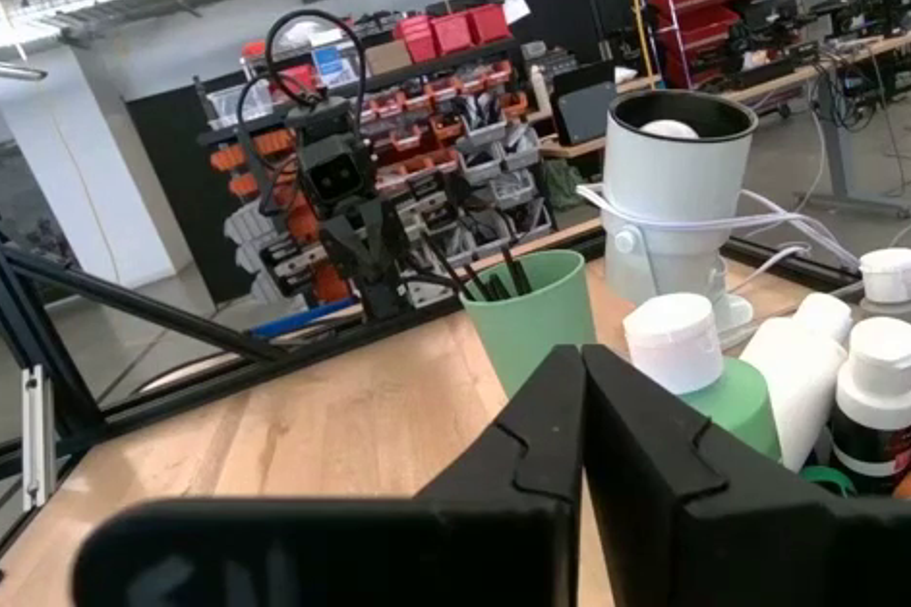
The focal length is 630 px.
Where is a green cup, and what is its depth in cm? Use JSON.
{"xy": [540, 319], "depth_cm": 38.9}
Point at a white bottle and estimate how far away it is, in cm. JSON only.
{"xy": [881, 387], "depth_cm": 26.7}
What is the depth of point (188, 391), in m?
0.72
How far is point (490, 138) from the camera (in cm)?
225.7
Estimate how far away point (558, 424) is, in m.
0.07
